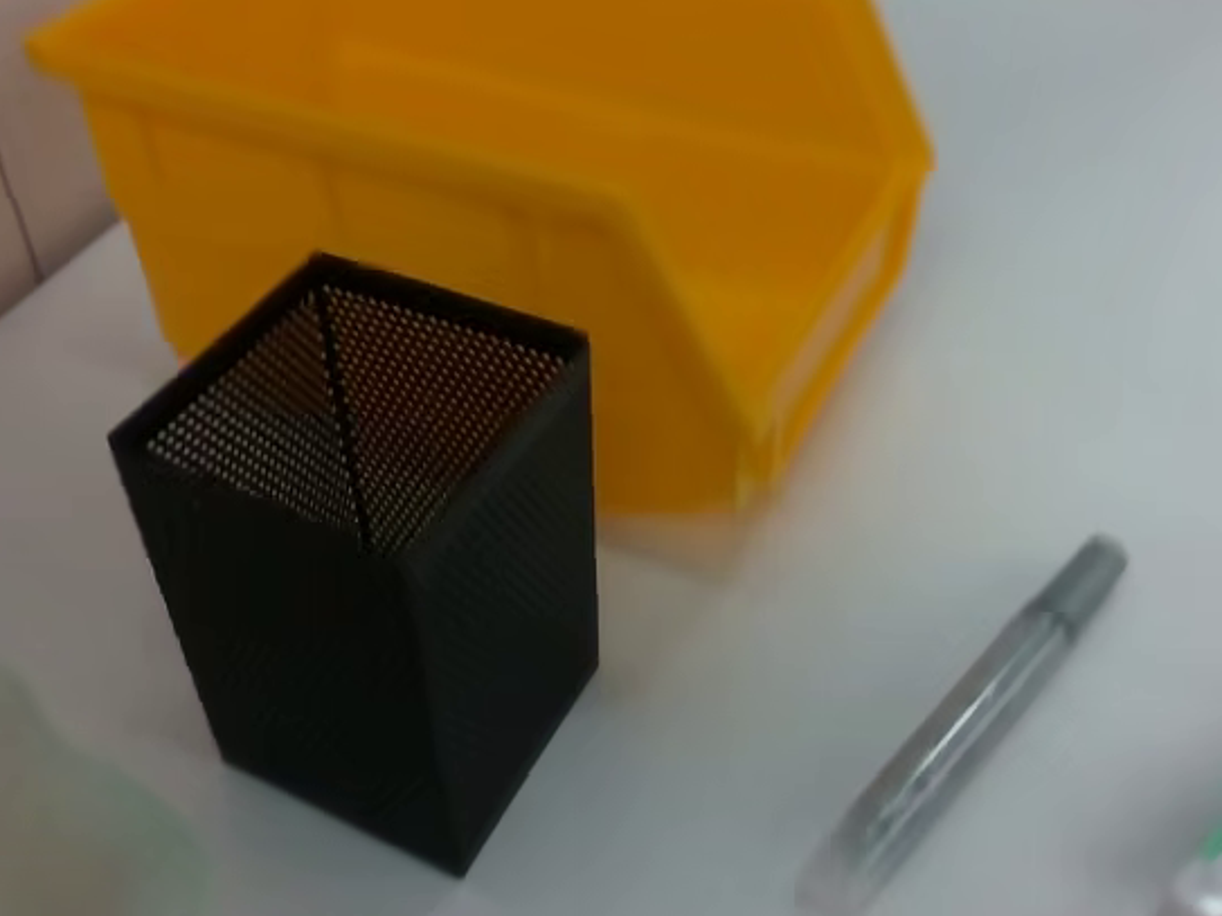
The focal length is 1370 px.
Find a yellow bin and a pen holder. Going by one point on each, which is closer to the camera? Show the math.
Yellow bin: at (640, 133), depth ≈ 44.0 cm
Pen holder: at (358, 485), depth ≈ 35.5 cm
Compare the depths: 35.5 < 44.0
Closer: pen holder
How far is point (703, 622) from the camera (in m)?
0.364
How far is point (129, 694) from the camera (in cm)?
36.0
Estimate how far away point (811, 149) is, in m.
0.417
